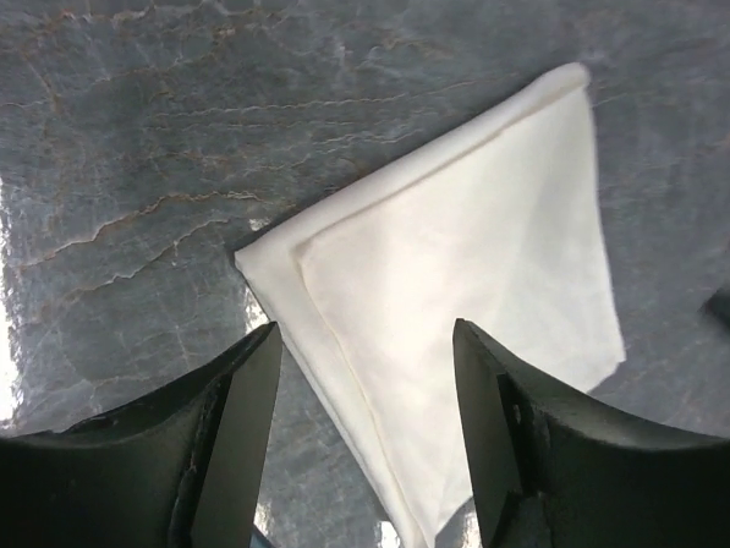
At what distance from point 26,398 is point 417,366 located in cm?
20.5

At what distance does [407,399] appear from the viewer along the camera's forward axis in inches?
12.08

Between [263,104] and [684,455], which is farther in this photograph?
[263,104]

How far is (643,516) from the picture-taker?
52mm

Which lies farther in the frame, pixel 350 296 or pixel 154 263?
pixel 350 296

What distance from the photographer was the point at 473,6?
10.62 inches

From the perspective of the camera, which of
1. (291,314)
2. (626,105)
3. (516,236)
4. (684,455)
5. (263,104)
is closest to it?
(684,455)

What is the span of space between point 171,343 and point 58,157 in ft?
0.31

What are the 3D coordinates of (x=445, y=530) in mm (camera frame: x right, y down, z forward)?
(60, 192, 355)

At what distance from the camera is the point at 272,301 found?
243 millimetres

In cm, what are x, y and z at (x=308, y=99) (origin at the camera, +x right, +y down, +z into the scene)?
(-2.8, -8.6, 23.7)

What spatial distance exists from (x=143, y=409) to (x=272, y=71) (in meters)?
0.19

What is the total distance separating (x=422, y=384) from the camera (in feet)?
1.02

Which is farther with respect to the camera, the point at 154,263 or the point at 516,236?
the point at 516,236

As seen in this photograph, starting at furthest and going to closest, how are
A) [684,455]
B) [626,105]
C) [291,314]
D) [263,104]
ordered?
[626,105] > [291,314] > [263,104] > [684,455]

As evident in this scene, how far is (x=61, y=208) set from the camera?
198 mm

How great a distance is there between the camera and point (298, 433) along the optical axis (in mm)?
276

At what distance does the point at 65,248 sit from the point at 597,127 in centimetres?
33.8

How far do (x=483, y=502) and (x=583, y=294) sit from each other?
0.968 feet

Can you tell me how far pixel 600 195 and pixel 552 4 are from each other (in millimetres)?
139

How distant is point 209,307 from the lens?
0.24 metres

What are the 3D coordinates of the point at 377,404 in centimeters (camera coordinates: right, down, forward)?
(0.8, 8.1, 29.7)

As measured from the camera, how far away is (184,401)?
3.42 inches
